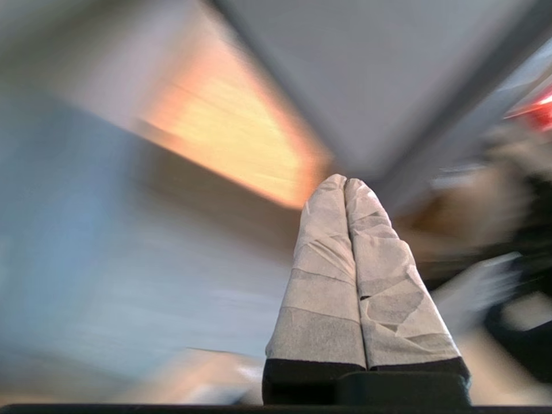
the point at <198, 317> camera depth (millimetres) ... 1139
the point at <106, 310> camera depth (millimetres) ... 1050
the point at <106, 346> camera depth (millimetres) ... 996
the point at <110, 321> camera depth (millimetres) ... 1040
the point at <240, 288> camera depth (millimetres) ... 1254
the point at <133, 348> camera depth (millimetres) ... 1019
